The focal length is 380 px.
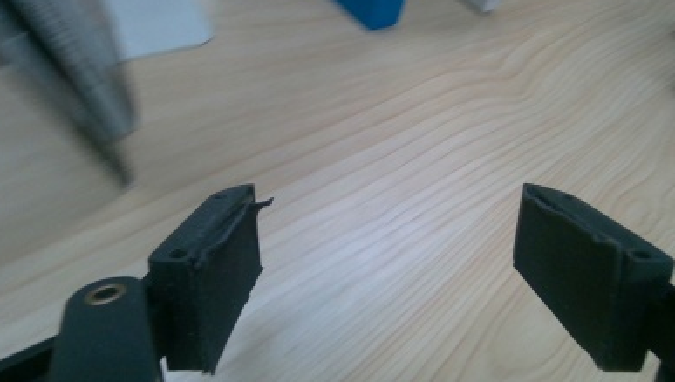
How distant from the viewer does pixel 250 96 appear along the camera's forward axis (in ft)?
0.663

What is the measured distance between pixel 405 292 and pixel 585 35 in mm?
281

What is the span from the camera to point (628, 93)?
268 mm

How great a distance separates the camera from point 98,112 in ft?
0.469

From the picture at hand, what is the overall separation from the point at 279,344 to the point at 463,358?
72 millimetres

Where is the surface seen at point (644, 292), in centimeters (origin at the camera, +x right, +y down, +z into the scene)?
(5.4, 1.8, 6.5)

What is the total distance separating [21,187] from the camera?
15.6 cm

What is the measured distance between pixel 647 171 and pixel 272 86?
0.233 m

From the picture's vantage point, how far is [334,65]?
0.227 metres

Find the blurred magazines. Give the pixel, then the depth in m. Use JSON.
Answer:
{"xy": [74, 74], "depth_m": 0.123}

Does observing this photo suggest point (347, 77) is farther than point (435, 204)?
Yes

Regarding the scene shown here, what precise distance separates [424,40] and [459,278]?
16.8 centimetres

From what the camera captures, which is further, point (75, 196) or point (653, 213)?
point (653, 213)

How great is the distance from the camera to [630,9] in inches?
13.42

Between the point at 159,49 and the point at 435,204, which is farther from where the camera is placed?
the point at 159,49

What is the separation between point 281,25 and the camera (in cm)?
23.9

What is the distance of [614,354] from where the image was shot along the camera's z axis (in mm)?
69

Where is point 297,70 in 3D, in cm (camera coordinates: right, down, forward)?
(-2.3, -7.0, 21.9)
